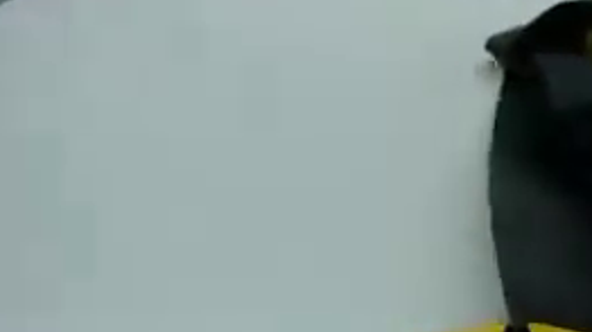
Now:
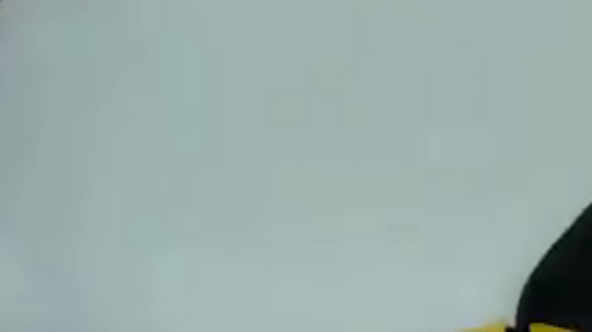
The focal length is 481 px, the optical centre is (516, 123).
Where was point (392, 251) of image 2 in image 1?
[121, 296]
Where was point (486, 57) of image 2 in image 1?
[195, 170]
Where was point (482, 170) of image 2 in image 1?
[173, 247]
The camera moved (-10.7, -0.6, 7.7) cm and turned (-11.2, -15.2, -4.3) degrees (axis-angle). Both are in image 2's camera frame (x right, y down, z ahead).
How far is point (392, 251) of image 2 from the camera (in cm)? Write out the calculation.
In image 1: (121, 296)
Lens distortion: too large to triangulate
Estimated depth ~ 14.6 cm
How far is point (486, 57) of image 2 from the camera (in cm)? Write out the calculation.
In image 1: (195, 170)
Lens distortion: too large to triangulate
Estimated depth ~ 20.0 cm
